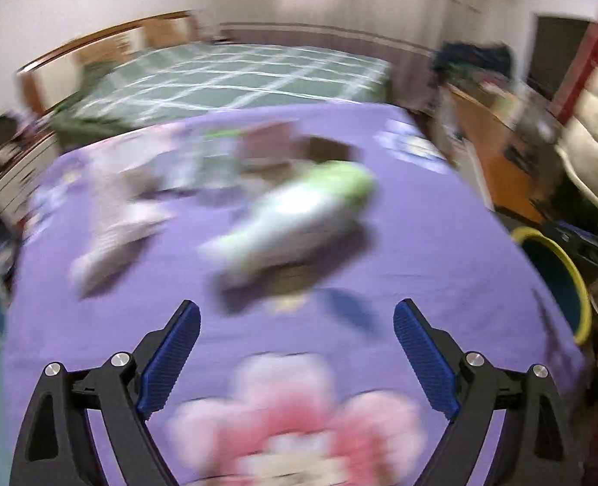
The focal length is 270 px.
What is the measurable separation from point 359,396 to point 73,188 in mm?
416

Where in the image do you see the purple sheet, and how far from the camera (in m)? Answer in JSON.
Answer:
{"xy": [447, 252], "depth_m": 0.238}

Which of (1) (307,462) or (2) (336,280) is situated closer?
(1) (307,462)

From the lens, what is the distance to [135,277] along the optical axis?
199 mm

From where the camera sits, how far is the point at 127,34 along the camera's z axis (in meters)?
1.357

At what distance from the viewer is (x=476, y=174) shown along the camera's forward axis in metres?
0.770

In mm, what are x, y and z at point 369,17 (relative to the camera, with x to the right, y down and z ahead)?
(733, -2272, 1911)

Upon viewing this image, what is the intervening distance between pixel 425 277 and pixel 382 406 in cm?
11.9

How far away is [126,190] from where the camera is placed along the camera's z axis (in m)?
0.219

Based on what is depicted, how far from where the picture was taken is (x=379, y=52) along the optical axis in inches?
84.10

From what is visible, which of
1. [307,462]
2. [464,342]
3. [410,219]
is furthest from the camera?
[410,219]

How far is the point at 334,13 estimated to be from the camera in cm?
199.0

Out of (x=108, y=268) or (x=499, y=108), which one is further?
(x=499, y=108)

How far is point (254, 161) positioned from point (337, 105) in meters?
0.270

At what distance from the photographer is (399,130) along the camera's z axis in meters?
0.394

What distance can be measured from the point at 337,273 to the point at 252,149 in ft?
0.411

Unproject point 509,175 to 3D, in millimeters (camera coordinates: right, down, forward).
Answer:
(751, -230, 708)

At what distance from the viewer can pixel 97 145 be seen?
0.310 m
